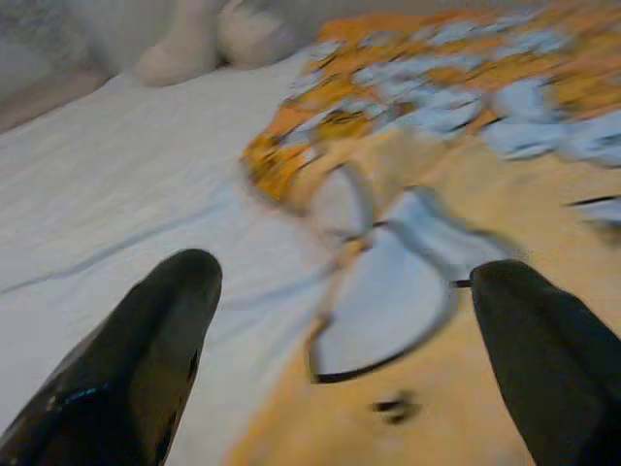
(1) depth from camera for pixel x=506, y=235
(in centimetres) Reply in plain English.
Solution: Relative to the camera, pixel x=506, y=235 sits at a depth of 26.5 centimetres.
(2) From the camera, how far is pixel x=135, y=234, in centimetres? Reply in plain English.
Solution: Looking through the camera, pixel x=135, y=234 is about 47.2 centimetres away.
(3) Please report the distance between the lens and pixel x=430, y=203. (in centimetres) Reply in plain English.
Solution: From where the picture was taken, pixel x=430, y=203 is about 30.1 centimetres away.
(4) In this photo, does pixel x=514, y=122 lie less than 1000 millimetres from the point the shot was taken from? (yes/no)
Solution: Yes
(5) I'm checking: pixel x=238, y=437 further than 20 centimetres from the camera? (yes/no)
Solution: Yes
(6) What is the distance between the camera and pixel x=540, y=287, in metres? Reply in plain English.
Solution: Along the camera's viewing axis, pixel x=540, y=287 is 0.080 metres out.
